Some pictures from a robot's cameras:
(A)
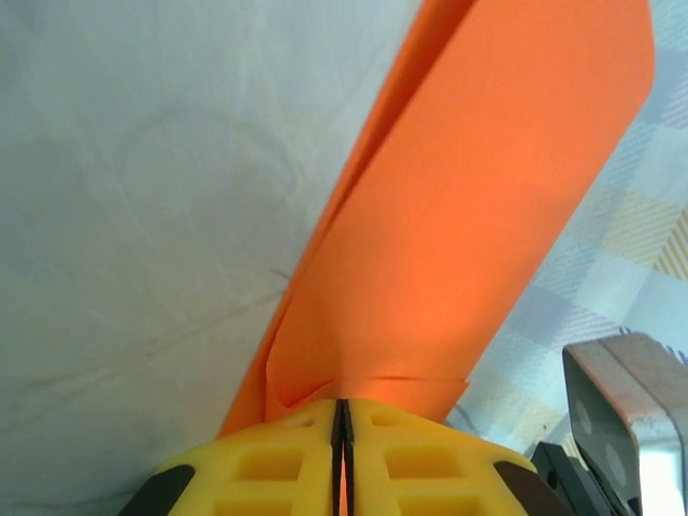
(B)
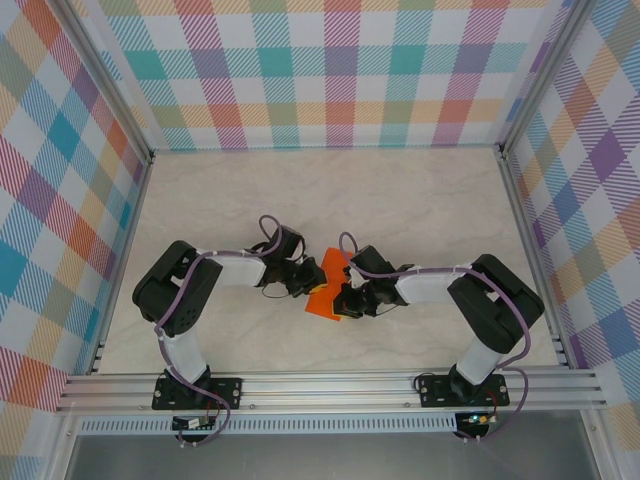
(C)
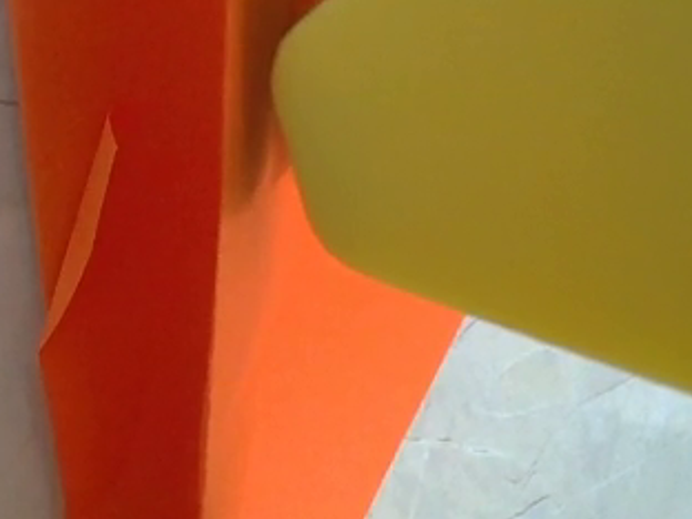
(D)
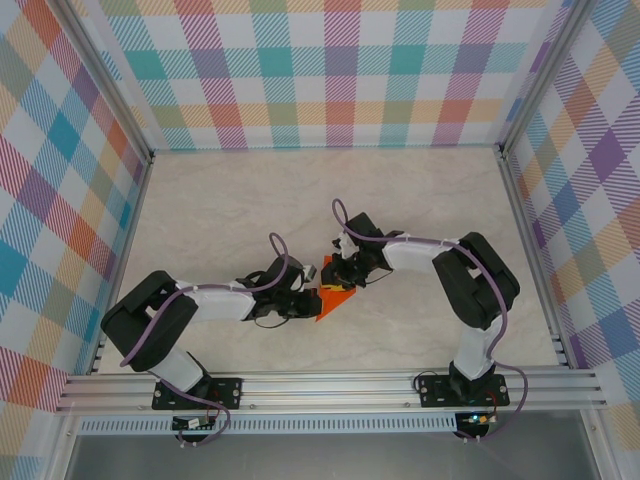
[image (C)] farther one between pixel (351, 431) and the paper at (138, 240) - pixel (351, 431)
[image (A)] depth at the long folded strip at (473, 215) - 0.097 m
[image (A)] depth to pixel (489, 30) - 0.075 m
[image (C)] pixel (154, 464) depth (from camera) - 0.083 m
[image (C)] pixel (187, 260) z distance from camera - 0.080 m
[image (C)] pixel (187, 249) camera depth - 0.080 m
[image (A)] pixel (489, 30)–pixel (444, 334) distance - 0.072 m
